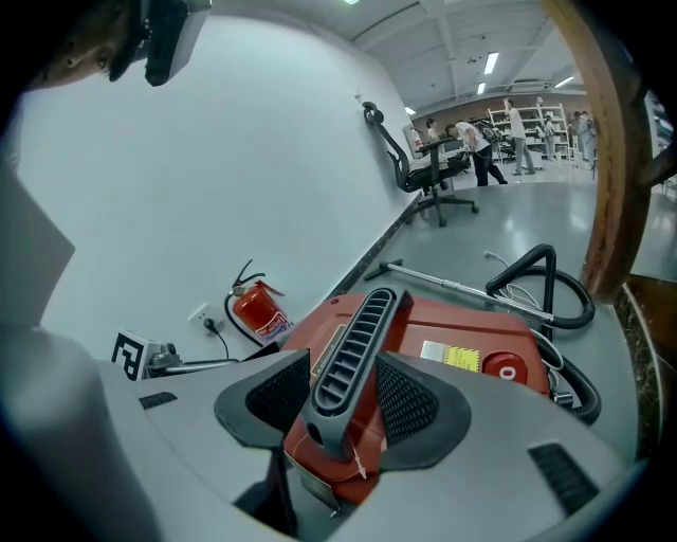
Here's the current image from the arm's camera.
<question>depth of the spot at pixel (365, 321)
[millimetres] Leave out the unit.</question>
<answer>122</answer>
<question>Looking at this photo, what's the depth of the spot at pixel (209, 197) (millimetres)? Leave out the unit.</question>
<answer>443</answer>
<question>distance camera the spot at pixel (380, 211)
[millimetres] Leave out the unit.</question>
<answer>1222</answer>
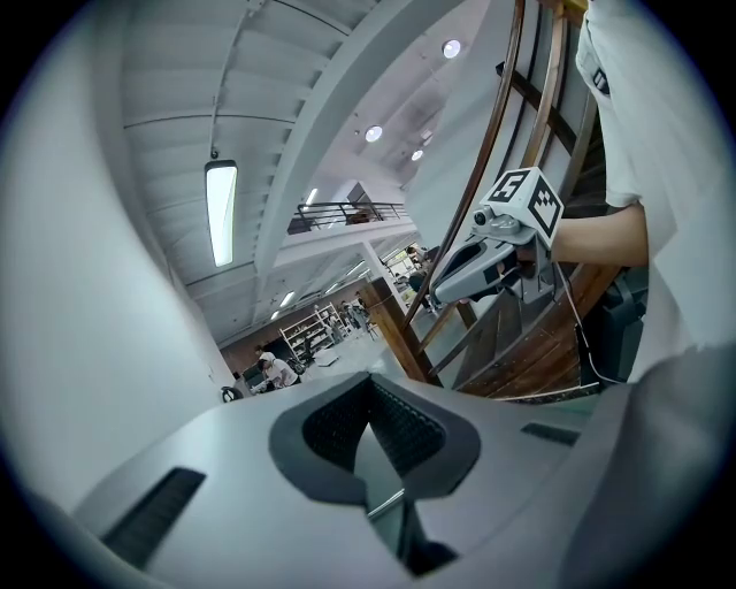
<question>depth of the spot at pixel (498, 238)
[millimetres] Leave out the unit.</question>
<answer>176</answer>
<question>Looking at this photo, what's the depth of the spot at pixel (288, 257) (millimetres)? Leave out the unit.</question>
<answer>2887</answer>
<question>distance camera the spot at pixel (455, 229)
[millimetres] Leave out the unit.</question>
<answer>745</answer>
